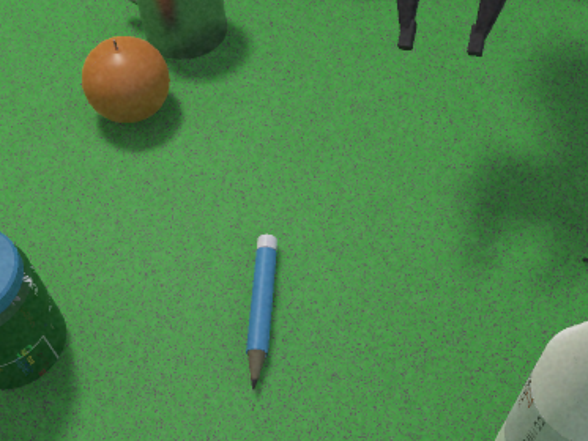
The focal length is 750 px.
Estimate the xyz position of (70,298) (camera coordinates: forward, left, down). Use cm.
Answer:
(58.8, 17.9, 6.2)

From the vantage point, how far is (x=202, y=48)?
29.08 inches

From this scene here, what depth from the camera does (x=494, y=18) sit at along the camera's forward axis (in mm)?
483

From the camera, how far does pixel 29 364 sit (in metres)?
0.524

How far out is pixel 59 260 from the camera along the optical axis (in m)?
0.609

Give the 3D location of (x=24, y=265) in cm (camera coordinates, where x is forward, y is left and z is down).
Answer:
(49.9, 18.3, 3.0)

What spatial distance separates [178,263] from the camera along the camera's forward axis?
0.603m

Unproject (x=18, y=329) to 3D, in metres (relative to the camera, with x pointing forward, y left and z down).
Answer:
(0.492, 0.185, 0.073)

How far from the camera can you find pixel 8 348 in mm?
497

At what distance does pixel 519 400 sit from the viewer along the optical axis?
1.444ft

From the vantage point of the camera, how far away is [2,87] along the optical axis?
73.1cm

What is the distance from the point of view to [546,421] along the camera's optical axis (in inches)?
15.77
